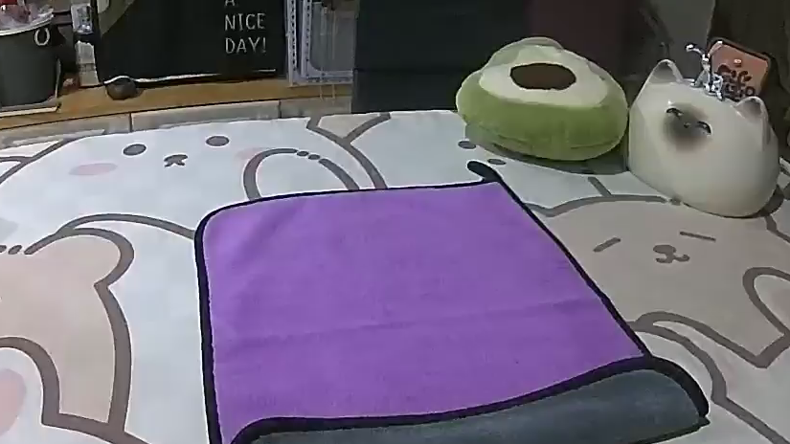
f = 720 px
Taking the towel at (415,308) as reference, the avocado cushion at (545,96) appears on the right side in the photo.
To place the bed cover at (3,325) at the towel at (415,308), the robot would have to move it horizontally to the right in the image.
The way the avocado cushion at (545,96) must go, vertically in the frame, to land at the bed cover at (3,325) is down.
